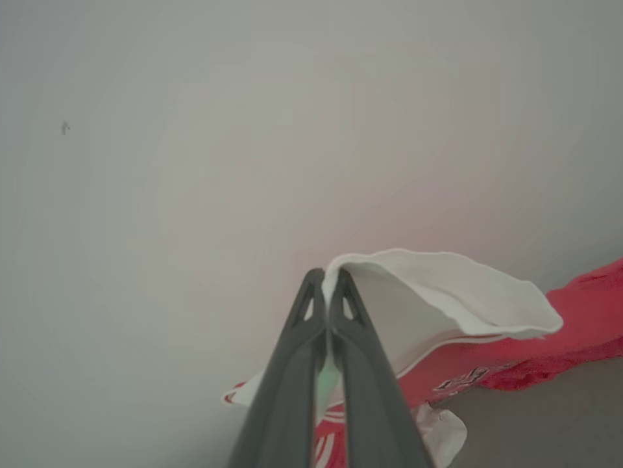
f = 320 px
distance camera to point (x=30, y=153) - 0.265 m
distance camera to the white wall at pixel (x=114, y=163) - 0.280 m
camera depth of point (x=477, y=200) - 0.362 m
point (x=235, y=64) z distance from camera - 0.283 m
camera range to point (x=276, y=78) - 0.293 m
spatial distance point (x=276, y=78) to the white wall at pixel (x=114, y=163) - 0.157 m
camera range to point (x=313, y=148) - 0.315 m
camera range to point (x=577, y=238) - 0.449 m
